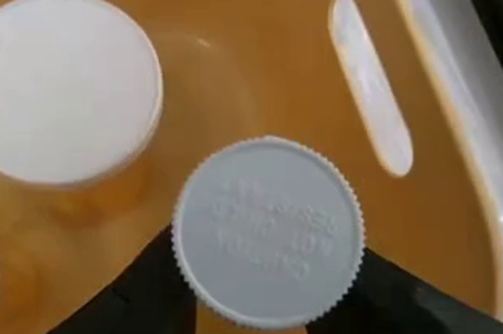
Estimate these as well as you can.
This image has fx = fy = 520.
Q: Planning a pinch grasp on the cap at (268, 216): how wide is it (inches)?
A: 1.0
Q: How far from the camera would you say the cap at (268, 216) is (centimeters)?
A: 7.0
